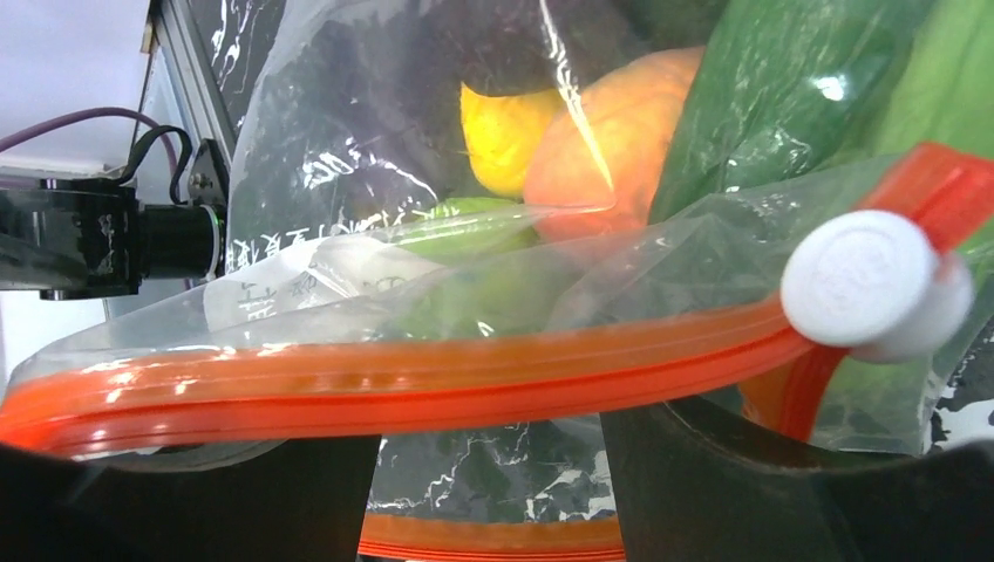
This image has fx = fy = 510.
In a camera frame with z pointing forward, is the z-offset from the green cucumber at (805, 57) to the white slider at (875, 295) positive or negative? negative
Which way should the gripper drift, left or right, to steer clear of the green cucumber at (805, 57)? left
